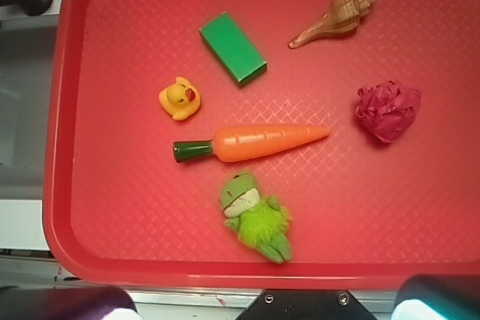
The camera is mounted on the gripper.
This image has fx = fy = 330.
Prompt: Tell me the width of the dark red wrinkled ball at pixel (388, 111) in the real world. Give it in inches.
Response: The dark red wrinkled ball at pixel (388, 111) has a width of 1.9 inches.

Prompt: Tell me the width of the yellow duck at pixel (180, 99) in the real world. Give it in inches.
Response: The yellow duck at pixel (180, 99) has a width of 1.3 inches.

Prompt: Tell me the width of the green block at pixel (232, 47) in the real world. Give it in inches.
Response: The green block at pixel (232, 47) has a width of 1.3 inches.

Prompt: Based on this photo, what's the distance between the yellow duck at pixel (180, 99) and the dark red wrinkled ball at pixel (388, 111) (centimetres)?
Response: The segment joining the yellow duck at pixel (180, 99) and the dark red wrinkled ball at pixel (388, 111) has a length of 17.4 centimetres.

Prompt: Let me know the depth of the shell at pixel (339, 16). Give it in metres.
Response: The depth of the shell at pixel (339, 16) is 0.282 metres.

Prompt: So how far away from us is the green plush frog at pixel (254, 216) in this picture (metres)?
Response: In this image, the depth of the green plush frog at pixel (254, 216) is roughly 0.255 metres.

